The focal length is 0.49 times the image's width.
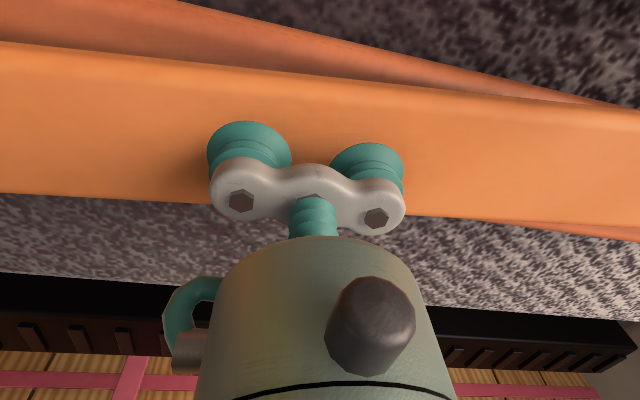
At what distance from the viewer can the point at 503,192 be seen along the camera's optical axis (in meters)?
0.15

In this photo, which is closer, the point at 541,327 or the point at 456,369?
the point at 541,327

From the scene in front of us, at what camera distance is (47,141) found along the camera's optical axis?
0.391 ft

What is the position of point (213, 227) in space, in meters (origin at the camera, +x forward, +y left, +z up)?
(0.206, 0.067, -0.017)

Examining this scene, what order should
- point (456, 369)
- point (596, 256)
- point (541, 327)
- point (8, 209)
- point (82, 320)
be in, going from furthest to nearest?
point (456, 369), point (541, 327), point (82, 320), point (596, 256), point (8, 209)

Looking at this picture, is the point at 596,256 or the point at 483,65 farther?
the point at 596,256

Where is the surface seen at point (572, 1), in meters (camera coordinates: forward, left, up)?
(0.137, -0.106, 0.083)

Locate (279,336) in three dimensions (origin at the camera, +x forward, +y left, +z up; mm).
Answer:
(53, 7, -22)

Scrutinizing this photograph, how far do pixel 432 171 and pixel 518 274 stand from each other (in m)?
0.18

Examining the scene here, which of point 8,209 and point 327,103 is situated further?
point 8,209

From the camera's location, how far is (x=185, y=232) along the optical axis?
207 mm

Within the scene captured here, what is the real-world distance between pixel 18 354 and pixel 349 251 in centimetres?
187.4

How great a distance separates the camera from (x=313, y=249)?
0.07m

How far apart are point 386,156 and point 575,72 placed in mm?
109

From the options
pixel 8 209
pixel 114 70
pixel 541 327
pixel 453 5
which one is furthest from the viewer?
pixel 541 327

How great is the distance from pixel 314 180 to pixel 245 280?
1.94 inches

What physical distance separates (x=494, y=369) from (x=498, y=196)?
1944 mm

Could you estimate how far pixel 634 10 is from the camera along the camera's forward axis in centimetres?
14.0

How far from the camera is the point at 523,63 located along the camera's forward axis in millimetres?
152

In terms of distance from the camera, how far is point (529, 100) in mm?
130

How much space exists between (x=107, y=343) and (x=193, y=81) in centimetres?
152.8

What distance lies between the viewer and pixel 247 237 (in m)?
0.21

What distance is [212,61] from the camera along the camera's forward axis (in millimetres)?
126
